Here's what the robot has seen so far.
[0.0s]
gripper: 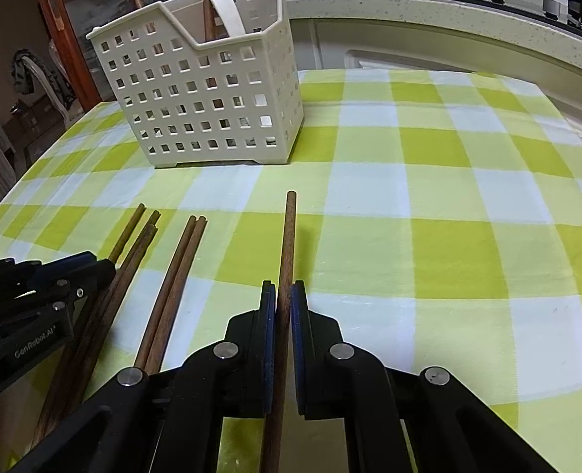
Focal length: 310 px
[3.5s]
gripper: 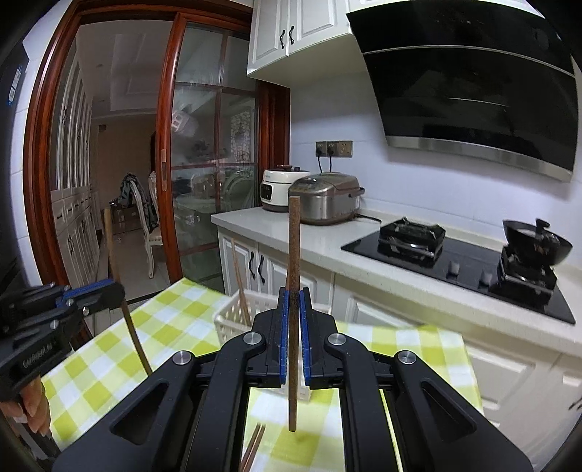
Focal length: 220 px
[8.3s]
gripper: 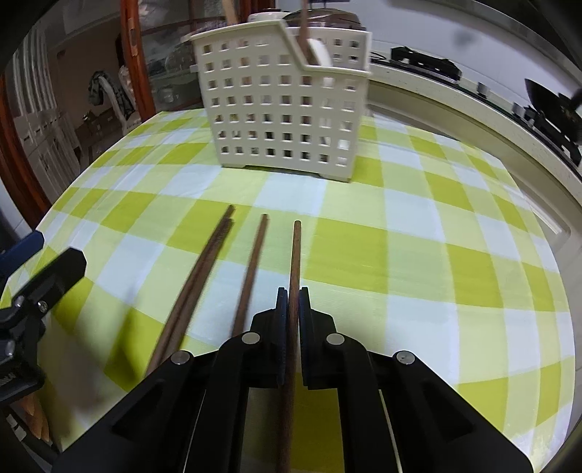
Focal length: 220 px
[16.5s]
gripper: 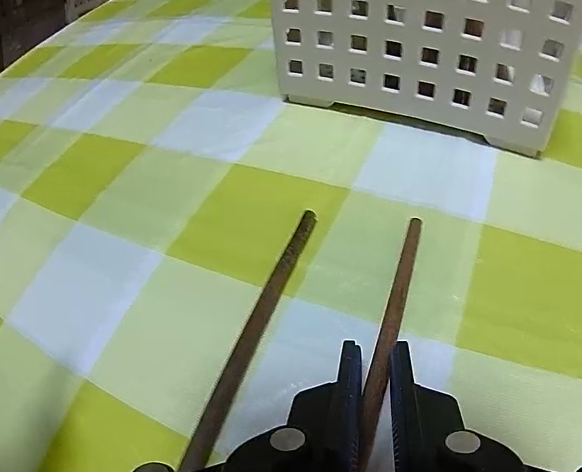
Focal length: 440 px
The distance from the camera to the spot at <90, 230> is 18.7 centimetres.
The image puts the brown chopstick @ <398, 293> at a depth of 14.5 centimetres.
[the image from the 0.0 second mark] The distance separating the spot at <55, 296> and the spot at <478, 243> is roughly 24.3 centimetres.
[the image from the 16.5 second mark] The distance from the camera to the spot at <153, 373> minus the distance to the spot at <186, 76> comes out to -13.6 centimetres.
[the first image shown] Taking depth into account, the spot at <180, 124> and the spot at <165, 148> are 3.8 centimetres apart.
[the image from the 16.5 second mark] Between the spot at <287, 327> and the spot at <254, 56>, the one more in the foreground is the spot at <287, 327>.
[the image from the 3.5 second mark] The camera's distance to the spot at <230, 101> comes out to 118.7 centimetres.
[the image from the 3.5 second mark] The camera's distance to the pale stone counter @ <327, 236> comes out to 80.6 centimetres.
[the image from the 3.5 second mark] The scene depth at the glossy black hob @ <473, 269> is 50.1 centimetres.
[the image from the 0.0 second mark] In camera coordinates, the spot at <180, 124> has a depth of 22.7 centimetres.
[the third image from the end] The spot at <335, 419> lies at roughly 25.7 centimetres from the camera.
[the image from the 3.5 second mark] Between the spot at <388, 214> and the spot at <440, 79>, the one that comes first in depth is the spot at <440, 79>.
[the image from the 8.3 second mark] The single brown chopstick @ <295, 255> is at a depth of 15.0 centimetres.
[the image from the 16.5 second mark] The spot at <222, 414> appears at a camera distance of 12.5 centimetres.
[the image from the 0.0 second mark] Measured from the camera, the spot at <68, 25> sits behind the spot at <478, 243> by 52.7 centimetres.
